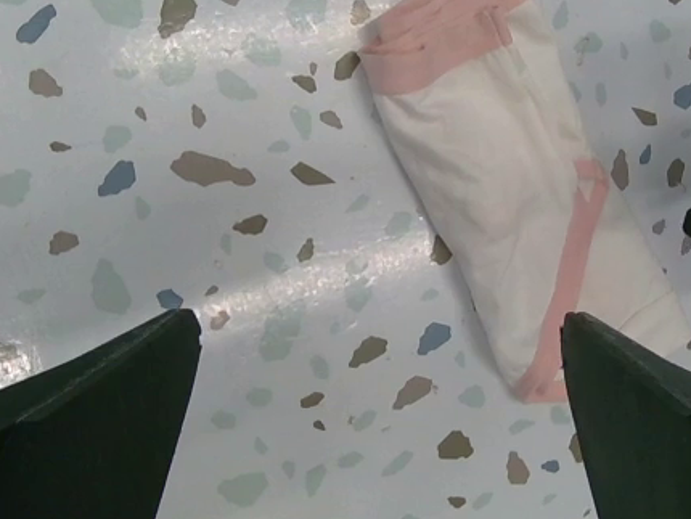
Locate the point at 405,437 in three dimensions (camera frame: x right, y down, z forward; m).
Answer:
(0.028, 0.082, 0.293)

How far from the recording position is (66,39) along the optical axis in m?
0.223

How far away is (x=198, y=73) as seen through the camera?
23.8 cm

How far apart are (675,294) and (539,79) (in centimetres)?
14.6

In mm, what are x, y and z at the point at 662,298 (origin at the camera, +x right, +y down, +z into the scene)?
(169, 21, 319)

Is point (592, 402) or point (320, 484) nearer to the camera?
point (592, 402)

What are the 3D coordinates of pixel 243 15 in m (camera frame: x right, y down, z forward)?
(-0.039, -0.094, 0.240)

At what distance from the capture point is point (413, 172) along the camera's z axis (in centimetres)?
26.7

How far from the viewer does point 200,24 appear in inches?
9.28

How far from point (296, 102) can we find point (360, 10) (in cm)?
4.7

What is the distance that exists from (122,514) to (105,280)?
0.458ft

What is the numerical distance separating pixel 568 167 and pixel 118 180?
0.635 ft

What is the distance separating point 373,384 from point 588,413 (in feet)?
0.540

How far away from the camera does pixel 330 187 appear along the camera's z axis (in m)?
0.262

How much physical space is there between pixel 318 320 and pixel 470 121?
0.348 feet

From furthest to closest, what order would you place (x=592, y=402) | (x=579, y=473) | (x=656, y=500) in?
(x=579, y=473) > (x=592, y=402) > (x=656, y=500)

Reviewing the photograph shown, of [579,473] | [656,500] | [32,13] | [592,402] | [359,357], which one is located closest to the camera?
[656,500]

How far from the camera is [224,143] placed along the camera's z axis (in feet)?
0.806

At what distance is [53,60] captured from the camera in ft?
0.733

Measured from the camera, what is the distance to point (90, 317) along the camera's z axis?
0.242 m

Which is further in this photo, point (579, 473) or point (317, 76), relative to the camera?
point (579, 473)

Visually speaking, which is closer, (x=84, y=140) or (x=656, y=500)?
(x=656, y=500)

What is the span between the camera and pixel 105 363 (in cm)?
11.2
